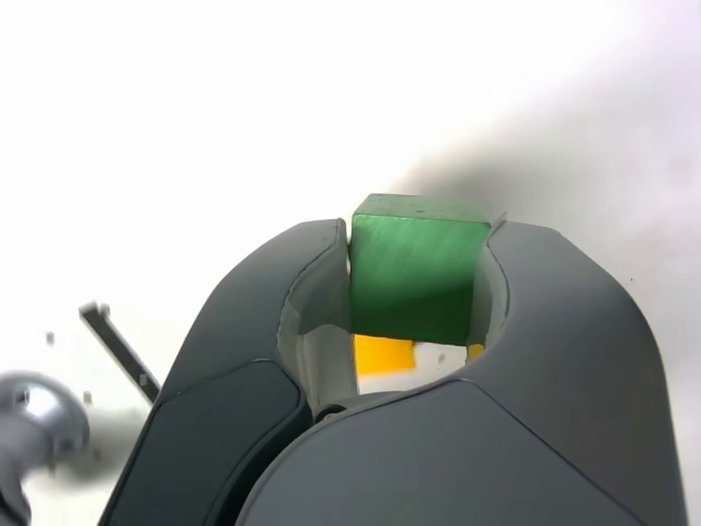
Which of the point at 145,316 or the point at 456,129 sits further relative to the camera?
the point at 145,316

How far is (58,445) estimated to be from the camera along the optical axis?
39.9cm

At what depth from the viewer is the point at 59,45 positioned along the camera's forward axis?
28.7cm

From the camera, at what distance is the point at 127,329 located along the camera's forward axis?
0.369 m

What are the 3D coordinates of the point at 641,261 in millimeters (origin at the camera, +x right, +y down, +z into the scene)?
(224, -2, 322)

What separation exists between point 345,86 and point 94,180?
20.2 centimetres

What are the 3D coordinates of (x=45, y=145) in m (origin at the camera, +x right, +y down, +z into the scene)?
(-0.223, -0.088, 0.313)

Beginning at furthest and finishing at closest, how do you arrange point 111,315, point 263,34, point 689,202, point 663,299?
point 111,315
point 663,299
point 689,202
point 263,34

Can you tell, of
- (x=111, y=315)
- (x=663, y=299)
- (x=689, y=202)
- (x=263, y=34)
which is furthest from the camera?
(x=111, y=315)

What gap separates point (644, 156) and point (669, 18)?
83 mm

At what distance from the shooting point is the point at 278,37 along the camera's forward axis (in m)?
0.279

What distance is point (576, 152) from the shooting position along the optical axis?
0.295 metres

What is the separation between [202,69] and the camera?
0.947 feet

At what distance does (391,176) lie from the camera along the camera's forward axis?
12.16 inches

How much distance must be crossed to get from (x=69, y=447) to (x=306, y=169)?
1.154 ft

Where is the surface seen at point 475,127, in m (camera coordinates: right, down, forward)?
(0.089, -0.093, 0.293)

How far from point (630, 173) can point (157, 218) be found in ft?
1.147

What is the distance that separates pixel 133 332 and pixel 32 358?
10.6 cm

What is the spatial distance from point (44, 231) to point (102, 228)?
1.94 inches

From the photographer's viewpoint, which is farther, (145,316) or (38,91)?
(145,316)

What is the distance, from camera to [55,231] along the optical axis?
13.35 inches

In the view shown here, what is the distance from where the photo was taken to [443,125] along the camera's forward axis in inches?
11.56

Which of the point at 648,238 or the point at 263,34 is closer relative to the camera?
the point at 263,34
